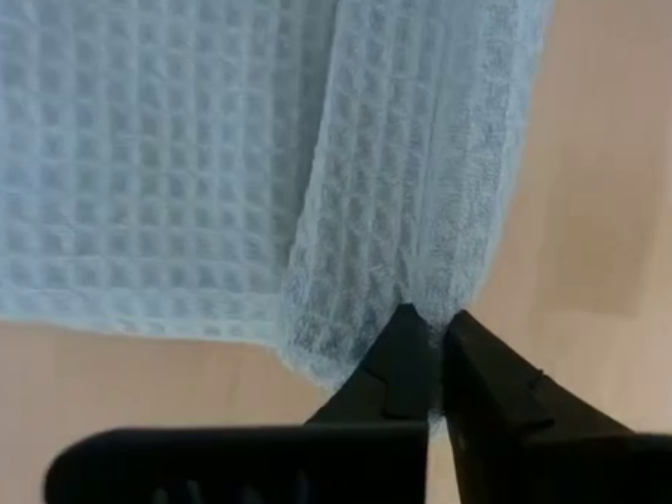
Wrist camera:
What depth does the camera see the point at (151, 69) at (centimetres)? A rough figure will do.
13
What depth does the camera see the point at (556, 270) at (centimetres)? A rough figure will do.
16
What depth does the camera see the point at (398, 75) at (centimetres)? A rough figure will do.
10
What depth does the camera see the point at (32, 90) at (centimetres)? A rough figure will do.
13
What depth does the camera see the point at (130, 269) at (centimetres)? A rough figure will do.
13
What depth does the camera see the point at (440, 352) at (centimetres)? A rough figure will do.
9
